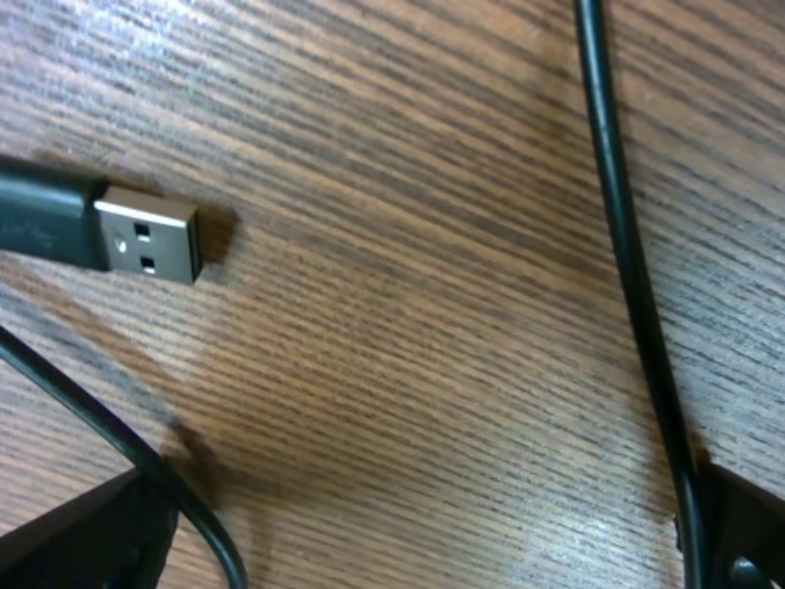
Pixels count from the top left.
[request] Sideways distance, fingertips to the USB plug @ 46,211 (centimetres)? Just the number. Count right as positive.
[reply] -5.4
